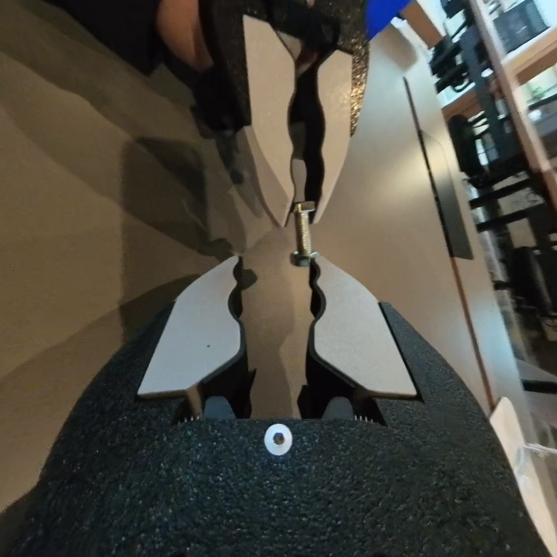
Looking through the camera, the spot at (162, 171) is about 155 mm away.
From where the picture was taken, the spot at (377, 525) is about 38 mm away.
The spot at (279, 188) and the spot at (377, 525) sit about 129 mm from each other.
